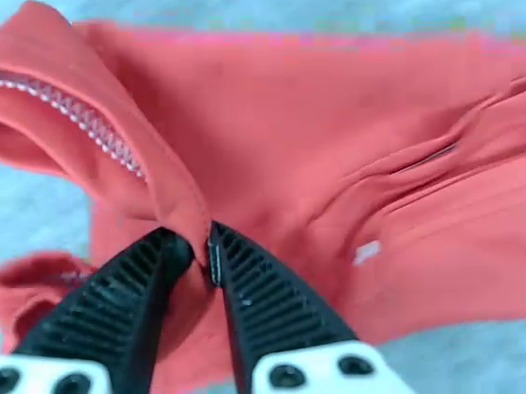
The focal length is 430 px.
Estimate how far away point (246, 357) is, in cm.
7.8
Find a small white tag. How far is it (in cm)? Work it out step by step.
Location: (369, 249)
Edges: (354, 258), (379, 243)
Size in the image = √((379 − 354)² + (258 − 243)²) = 29 px
Physical size ≈ 1.2 cm
Depth = focal length × physical size ÷ size in the image = 430 × 1.2 ÷ 29 = 17.8 cm
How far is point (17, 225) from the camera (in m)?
0.181
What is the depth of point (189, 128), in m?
0.161
